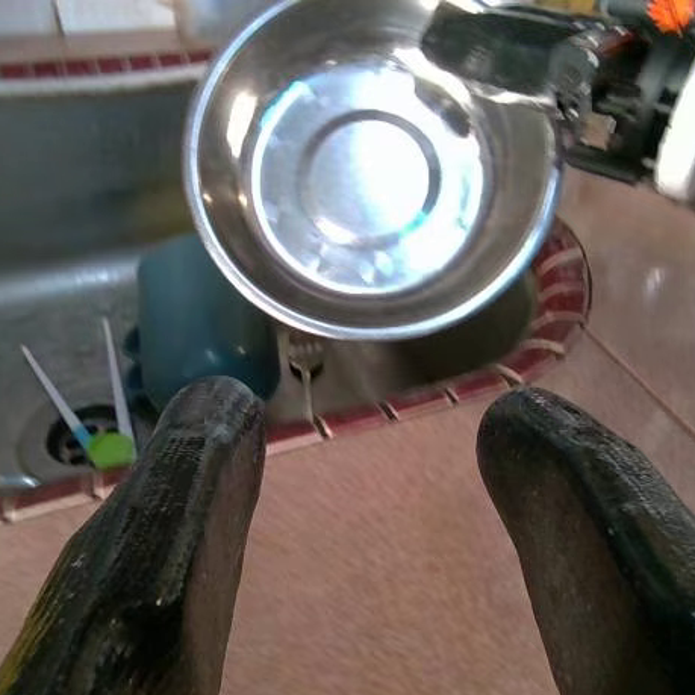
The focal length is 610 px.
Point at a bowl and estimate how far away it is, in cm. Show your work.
Pixel: (371, 197)
Edge pixels: (232, 42), (491, 301)
Size in the image = √((491 − 232)² + (301 − 42)²) = 366 px
Physical size ≈ 14.3 cm
Depth = focal length × physical size ÷ size in the image = 610 × 14.3 ÷ 366 = 23.8 cm
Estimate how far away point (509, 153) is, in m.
0.248
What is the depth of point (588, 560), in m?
0.068
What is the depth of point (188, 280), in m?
0.342
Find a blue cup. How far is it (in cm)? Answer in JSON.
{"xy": [199, 329], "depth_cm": 33.2}
